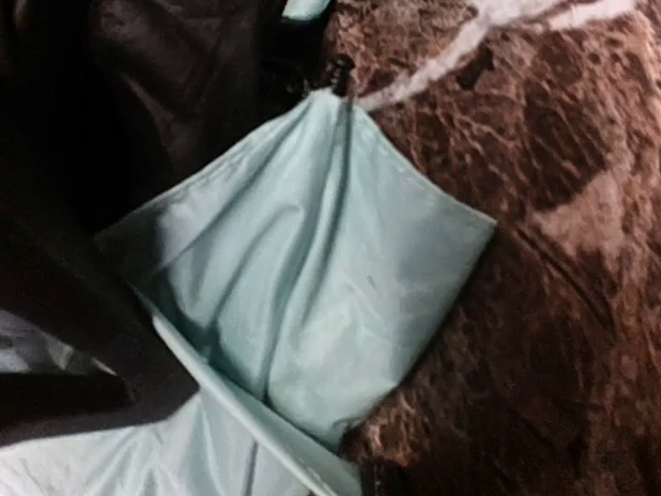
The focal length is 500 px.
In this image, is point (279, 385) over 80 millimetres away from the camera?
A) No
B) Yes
B
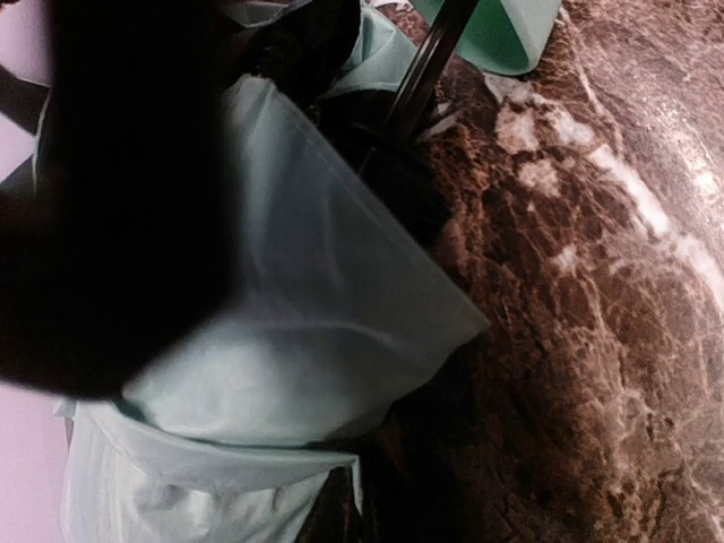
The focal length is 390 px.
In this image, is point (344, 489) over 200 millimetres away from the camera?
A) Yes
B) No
B
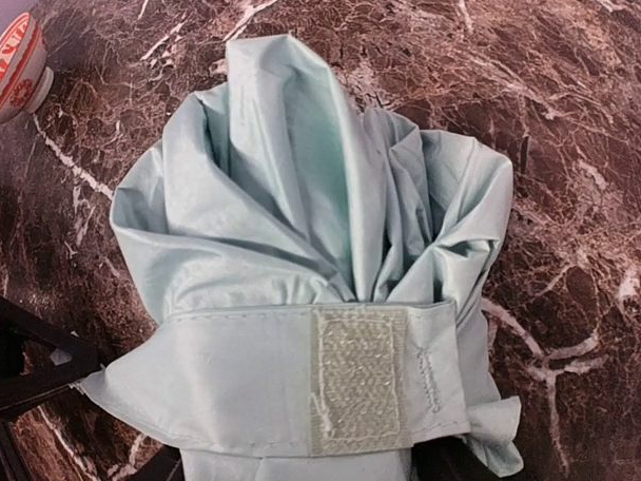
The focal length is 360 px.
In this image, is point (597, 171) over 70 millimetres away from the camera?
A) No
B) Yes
B
